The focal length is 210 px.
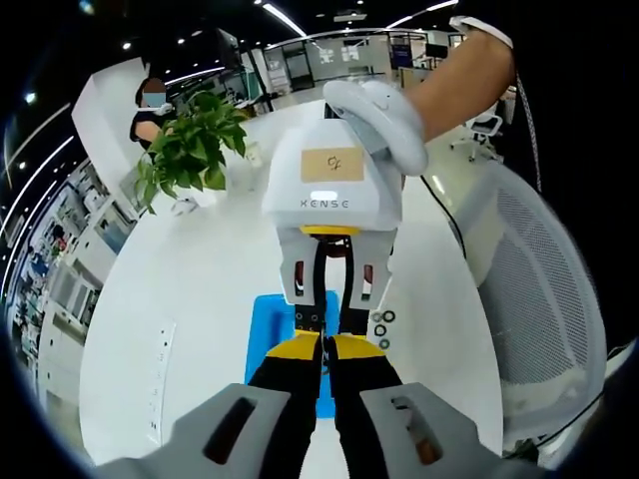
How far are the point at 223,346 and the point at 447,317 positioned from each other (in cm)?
36.3

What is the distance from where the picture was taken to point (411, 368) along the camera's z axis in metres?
0.23

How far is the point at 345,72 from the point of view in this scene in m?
4.21

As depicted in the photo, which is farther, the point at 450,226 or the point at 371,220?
the point at 450,226

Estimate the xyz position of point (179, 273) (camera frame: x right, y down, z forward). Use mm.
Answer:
(-361, 85, 432)

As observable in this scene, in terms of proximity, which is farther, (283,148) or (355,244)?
(355,244)

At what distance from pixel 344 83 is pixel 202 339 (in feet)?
1.37

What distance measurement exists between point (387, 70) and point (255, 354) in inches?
248.36

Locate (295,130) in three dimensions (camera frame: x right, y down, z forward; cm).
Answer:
(-1.3, -5.1, 8.8)

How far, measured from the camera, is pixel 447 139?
2072 millimetres

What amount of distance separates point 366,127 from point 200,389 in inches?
16.20

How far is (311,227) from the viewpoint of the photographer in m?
0.09

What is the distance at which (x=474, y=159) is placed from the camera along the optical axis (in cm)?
170.1

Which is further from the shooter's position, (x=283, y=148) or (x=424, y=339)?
(x=424, y=339)

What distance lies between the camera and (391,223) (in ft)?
0.30

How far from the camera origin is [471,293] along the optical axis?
26.8cm

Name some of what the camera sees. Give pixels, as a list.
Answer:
- mesh chair (544,299)

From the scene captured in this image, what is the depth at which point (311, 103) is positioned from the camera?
1.33 m
